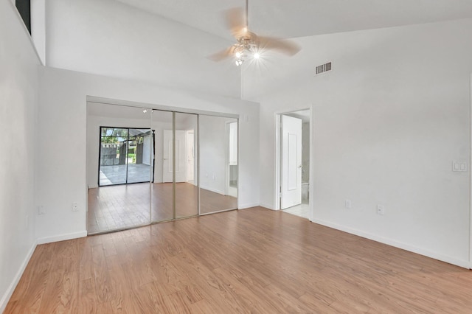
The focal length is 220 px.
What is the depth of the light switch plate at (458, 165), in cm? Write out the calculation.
Endpoints: (452, 166), (467, 166)
Real span: about 17.6 cm
Span in pixels = 467 - 452 = 15 px
Distance from the camera = focal length * real span / span in pixels = 220 * 17.6 / 15 = 258.1 cm
